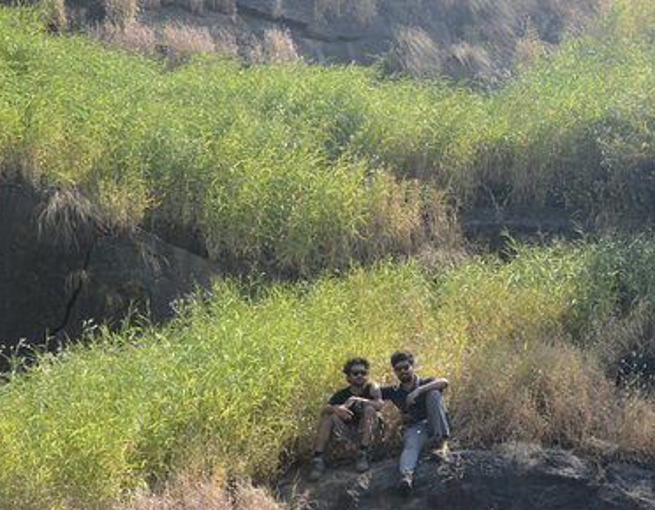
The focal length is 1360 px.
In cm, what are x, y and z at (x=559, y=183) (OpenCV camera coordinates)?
(263, -82, 1564)

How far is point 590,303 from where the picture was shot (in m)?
12.4

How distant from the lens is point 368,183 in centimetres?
1478

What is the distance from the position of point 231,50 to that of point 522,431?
9185mm

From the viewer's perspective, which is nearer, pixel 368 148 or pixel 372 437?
pixel 372 437

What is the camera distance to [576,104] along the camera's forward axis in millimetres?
16444

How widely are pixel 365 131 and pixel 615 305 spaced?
13.9 ft

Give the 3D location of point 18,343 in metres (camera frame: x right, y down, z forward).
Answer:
(-2.67, 0.77, 11.67)

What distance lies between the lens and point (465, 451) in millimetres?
10312

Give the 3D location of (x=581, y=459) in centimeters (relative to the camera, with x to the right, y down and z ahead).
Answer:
(189, 153, 1034)

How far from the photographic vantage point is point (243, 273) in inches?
523

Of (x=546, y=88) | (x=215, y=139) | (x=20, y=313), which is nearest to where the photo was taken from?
(x=20, y=313)

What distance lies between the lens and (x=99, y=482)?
9.48 m

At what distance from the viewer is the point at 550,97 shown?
17.0 meters

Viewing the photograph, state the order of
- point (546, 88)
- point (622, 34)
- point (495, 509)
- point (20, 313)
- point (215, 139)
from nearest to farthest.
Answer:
point (495, 509) < point (20, 313) < point (215, 139) < point (546, 88) < point (622, 34)

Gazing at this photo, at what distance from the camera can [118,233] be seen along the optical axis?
12643 mm

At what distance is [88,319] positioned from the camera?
12170mm

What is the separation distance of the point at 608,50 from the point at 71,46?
8310 millimetres

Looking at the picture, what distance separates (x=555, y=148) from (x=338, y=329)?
17.1ft

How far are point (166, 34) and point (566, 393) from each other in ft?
29.9

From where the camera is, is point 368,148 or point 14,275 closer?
point 14,275

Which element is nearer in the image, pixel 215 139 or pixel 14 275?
pixel 14 275

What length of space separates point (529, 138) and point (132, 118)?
480 cm
